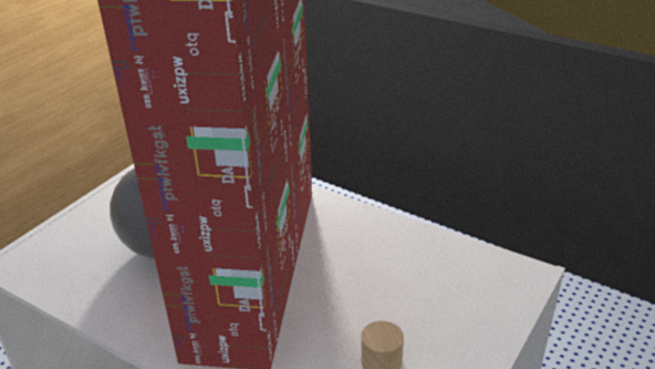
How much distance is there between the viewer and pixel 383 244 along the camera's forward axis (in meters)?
0.487

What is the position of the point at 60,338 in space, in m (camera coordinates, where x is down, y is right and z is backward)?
(0.125, -0.218, -0.557)

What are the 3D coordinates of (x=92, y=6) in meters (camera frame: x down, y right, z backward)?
(-0.256, -0.338, -1.002)

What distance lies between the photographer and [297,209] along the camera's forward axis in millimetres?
464

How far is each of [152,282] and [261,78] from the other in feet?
0.625

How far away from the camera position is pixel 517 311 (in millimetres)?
429

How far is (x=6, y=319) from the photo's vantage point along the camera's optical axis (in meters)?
0.504

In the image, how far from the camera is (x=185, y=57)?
288 mm

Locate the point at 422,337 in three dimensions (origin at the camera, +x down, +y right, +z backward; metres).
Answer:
(0.091, 0.057, -0.413)

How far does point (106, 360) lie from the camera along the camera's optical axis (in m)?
0.614

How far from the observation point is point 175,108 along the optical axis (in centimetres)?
30.2

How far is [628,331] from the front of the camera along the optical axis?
752 millimetres

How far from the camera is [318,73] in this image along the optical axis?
1.070 metres
